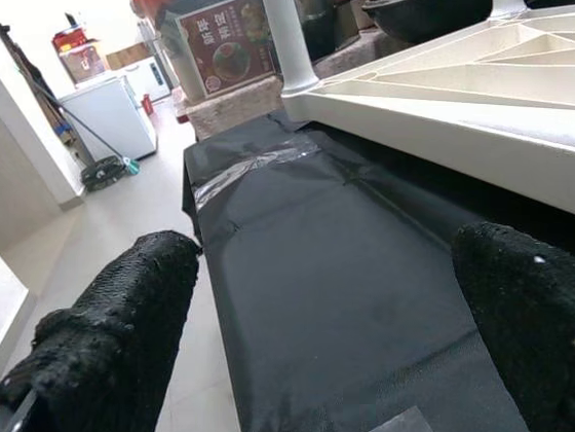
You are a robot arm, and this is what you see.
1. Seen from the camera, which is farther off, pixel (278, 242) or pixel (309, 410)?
pixel (278, 242)
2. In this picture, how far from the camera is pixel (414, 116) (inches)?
12.2
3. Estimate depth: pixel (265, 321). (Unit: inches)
9.6
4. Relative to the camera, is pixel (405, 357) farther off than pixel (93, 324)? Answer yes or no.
Yes.
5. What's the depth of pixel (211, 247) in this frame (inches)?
13.6
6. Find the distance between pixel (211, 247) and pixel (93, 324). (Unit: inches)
11.3
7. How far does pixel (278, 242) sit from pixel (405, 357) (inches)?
5.7
